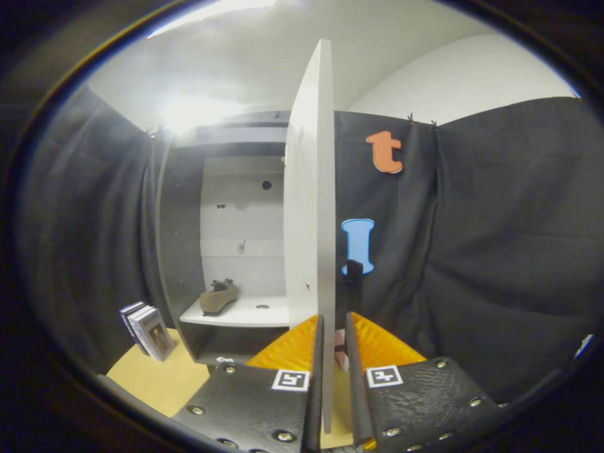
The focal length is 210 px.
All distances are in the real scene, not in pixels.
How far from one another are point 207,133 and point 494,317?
52.05 inches

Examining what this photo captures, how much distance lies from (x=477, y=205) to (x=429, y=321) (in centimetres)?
77.7

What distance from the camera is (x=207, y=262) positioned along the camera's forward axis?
0.740m

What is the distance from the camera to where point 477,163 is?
68.0cm

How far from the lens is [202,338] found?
1.910 ft

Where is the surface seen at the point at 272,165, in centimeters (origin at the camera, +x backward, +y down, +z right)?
(-79.4, -28.2, -12.6)

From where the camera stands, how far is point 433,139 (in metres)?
0.914

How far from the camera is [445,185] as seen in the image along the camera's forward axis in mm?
885

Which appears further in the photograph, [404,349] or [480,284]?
[480,284]

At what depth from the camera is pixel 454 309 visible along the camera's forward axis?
2.388 feet

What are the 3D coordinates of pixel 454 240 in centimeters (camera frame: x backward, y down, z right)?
(-81.1, 7.0, 74.3)

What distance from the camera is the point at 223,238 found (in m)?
0.754

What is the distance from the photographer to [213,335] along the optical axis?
0.655m

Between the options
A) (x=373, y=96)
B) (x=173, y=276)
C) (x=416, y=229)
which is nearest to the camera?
(x=173, y=276)

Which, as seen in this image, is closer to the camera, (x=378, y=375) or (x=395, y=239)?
(x=378, y=375)

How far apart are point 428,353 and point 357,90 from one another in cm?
278.0

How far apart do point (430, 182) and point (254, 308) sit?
104.8cm
